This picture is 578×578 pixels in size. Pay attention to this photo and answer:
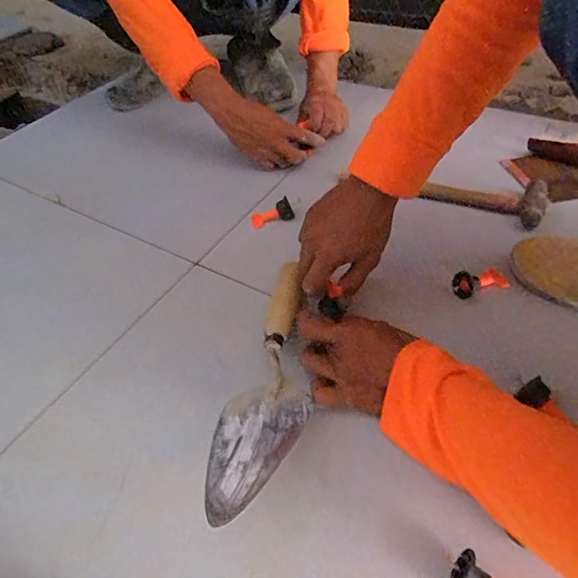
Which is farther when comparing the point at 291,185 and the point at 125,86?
the point at 125,86

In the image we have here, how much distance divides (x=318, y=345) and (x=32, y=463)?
0.30 m

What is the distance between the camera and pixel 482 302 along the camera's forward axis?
0.58 metres

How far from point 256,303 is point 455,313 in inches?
9.58

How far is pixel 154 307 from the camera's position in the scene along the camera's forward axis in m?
0.60

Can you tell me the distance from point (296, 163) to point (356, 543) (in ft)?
1.82

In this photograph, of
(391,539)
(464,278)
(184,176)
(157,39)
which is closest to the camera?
(391,539)

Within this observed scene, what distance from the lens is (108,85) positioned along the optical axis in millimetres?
997

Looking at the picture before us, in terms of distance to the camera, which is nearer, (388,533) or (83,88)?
(388,533)

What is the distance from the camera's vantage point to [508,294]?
57.6 centimetres

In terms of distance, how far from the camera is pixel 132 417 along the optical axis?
1.676 feet

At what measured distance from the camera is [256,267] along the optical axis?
2.101 feet

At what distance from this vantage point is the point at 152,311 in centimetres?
59.5

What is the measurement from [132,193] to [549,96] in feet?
2.83

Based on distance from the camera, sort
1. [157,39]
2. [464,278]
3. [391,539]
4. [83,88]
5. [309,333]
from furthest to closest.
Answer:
[83,88] → [157,39] → [464,278] → [309,333] → [391,539]

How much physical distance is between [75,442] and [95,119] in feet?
2.28

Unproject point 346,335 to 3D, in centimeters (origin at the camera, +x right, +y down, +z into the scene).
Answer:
(5.9, 4.3, 48.9)

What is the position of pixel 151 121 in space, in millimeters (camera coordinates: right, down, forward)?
(-284, -350, 943)

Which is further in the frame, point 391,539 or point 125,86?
point 125,86

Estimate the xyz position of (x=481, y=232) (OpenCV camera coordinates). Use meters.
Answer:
(0.262, -0.081, 0.640)

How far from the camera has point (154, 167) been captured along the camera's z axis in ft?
2.87

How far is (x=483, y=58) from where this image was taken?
0.41 metres

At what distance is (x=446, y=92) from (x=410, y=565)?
41.1 cm
